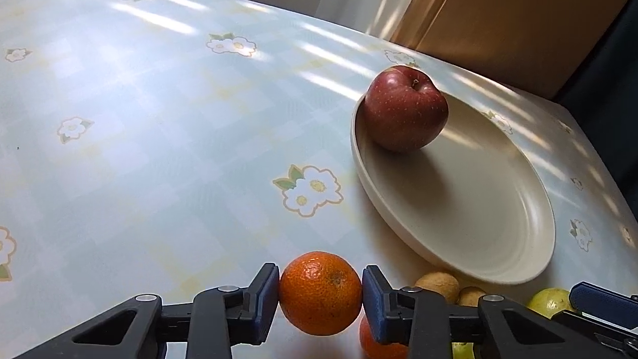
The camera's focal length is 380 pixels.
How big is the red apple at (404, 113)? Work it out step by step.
True size ~ 6.0 cm
Edges: (376, 76), (427, 143)
Size in the image = sqrt((427 - 376)**2 + (143 - 76)**2) = 84 px
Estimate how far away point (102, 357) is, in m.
0.061
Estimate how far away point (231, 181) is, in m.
0.224
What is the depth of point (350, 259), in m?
0.219
